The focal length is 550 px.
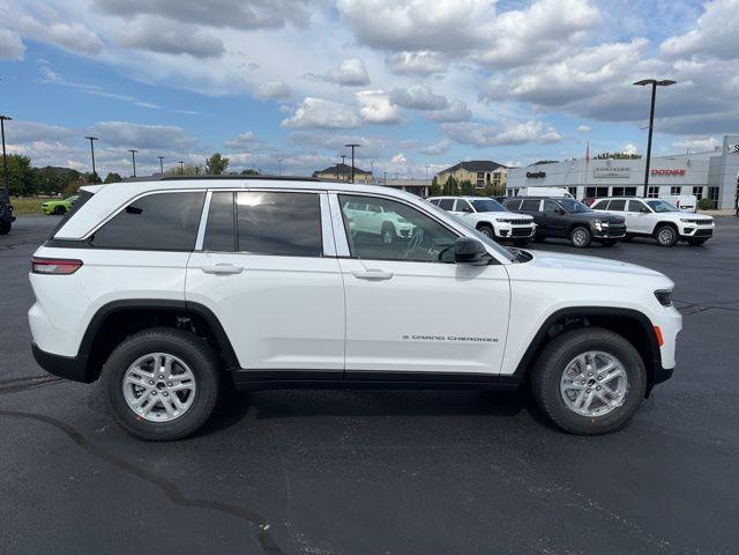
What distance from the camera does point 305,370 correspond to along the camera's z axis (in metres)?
3.83

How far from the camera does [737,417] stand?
4.37m

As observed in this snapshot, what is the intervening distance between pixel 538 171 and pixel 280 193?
254ft

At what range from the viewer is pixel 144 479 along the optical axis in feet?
11.1

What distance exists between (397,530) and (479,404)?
191cm

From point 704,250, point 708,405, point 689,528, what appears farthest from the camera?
point 704,250

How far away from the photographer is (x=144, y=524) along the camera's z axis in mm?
2939

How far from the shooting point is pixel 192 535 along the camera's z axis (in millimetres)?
2852

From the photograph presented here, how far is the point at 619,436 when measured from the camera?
4020 millimetres

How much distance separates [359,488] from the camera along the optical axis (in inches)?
130

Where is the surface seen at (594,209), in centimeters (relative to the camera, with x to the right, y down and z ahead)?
(907, -273, 2236)

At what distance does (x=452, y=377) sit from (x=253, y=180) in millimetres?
1988

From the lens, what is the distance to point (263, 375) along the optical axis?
3836 mm

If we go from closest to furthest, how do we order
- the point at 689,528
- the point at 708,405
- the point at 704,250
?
the point at 689,528, the point at 708,405, the point at 704,250

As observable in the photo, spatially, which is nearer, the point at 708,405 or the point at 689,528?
the point at 689,528

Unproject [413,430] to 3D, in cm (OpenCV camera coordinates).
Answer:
(33, 113, 409)

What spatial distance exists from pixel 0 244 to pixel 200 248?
64.3 feet

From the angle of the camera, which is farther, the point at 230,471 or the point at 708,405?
the point at 708,405

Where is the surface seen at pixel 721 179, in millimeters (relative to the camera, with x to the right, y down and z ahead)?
(37403, -10379, 58906)

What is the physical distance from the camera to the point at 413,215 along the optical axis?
3967 millimetres

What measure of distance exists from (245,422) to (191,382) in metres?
0.61

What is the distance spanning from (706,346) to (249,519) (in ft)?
18.9

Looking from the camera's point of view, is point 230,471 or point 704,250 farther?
point 704,250
